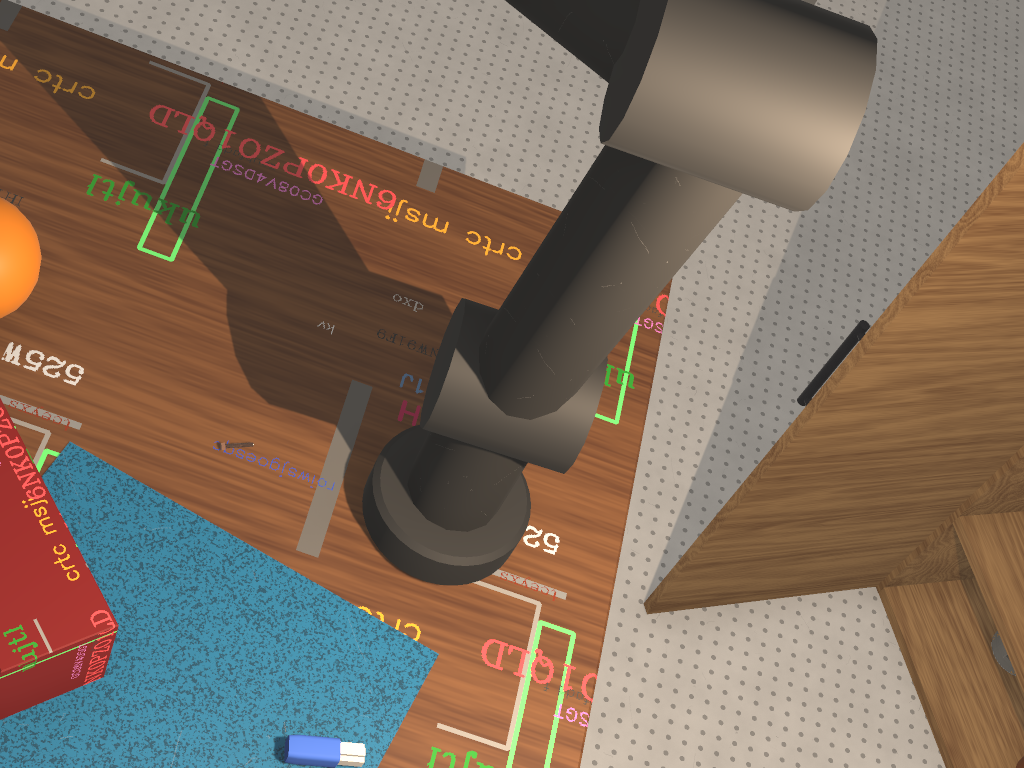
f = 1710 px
[INFO] farther from lens, the spot at pixel <505, 282> or the plug near <322, 751>: The spot at pixel <505, 282>.
[INFO] camera-to-spot at pixel <565, 466> distance: 98.7 cm.
[INFO] the spot at pixel <739, 207> depth (from camera): 239.0 cm.
[INFO] estimated depth of the spot at pixel <605, 363>: 97.8 cm.
[INFO] Distance (the plug near <322, 751>, the spot at pixel <163, 38>): 144.6 cm.
